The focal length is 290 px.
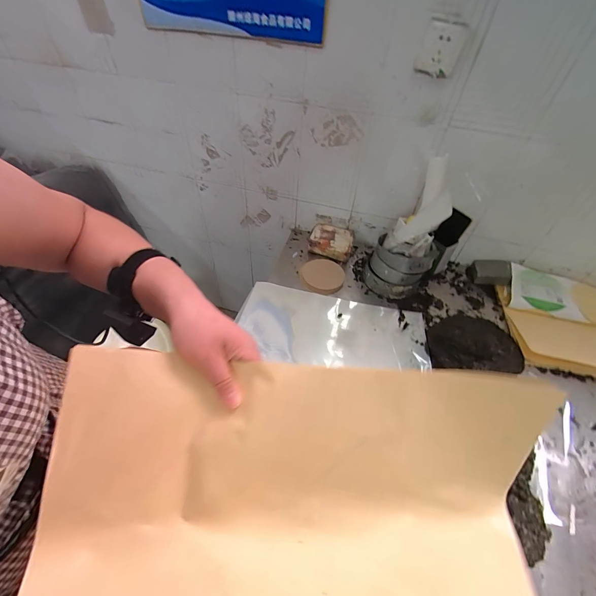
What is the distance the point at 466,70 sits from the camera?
2.129 feet

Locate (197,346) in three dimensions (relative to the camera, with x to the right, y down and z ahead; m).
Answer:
(-0.099, 0.048, 0.290)

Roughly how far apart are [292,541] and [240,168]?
0.992 meters

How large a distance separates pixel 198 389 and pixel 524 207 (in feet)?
3.267

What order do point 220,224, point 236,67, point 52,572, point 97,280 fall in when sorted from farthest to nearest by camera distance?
1. point 220,224
2. point 236,67
3. point 97,280
4. point 52,572

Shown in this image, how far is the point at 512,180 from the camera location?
804 mm

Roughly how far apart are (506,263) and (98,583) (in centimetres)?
115.0

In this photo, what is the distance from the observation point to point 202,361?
0.292 m

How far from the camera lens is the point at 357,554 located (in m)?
0.308

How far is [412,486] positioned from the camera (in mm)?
323

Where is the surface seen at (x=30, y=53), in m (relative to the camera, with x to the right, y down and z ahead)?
(-0.824, -0.754, 0.905)

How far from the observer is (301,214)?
1.048 m

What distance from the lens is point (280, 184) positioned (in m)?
0.991

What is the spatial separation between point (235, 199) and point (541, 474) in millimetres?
1143

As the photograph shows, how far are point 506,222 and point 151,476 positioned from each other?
3.475 ft

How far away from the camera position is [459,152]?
0.776 meters

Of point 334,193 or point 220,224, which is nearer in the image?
point 334,193

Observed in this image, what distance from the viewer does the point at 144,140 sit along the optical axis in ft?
3.320

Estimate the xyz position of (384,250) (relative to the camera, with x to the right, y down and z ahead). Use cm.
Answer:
(25.0, -13.8, 85.5)

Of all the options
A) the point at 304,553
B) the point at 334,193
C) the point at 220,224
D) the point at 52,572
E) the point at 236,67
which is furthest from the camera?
the point at 220,224

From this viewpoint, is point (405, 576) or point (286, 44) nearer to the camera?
point (405, 576)

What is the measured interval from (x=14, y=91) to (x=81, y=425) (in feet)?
4.337
